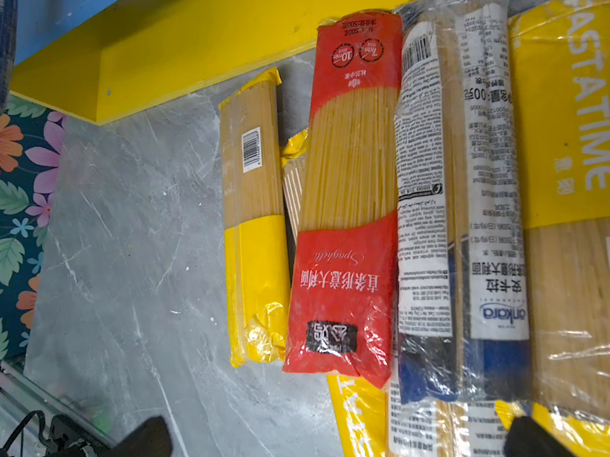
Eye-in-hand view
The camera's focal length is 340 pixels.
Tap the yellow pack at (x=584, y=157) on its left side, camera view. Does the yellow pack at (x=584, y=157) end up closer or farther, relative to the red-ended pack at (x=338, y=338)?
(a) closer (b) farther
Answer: b
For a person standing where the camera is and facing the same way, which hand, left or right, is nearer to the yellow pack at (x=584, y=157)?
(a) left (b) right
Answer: b
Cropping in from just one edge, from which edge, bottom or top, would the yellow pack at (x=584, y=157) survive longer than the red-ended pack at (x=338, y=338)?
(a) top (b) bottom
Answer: b
